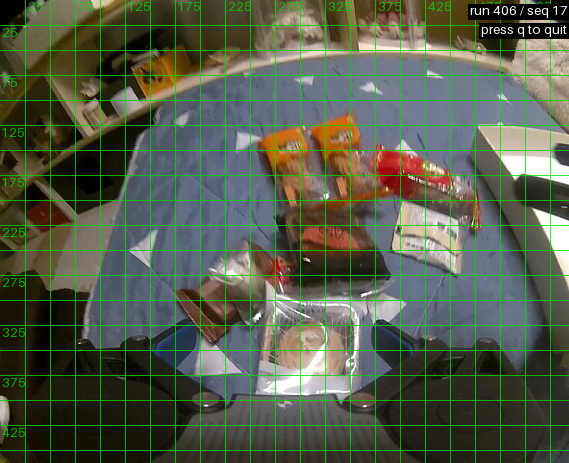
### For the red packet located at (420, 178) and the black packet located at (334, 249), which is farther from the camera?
the red packet

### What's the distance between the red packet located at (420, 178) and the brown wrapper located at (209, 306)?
0.234 metres

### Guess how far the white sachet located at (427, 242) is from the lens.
0.220 metres

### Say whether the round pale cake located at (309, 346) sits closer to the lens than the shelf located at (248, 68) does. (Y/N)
Y

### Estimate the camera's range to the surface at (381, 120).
0.308 metres

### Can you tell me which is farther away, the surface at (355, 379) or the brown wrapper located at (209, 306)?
the brown wrapper located at (209, 306)

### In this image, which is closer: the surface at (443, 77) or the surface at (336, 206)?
the surface at (336, 206)

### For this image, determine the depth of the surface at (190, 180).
0.299 metres

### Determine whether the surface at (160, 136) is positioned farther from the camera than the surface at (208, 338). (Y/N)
Y

